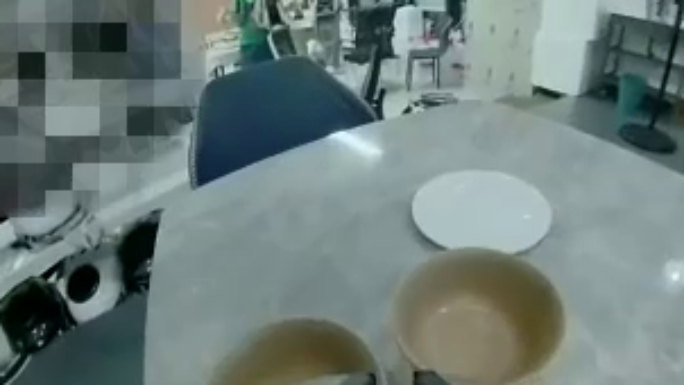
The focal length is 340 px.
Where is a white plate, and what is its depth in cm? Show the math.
Pixel: (483, 211)
Edges: (413, 204), (551, 217)
Size in the image = sqrt((551 - 413)^2 + (217 - 204)^2) = 139 px
Physical size: about 15.2 cm
Distance from the camera = focal length * physical size / size in the image = 340 * 15.2 / 139 = 37.2 cm
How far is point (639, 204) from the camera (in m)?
0.368
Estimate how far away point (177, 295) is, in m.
0.316
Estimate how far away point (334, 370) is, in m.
0.229
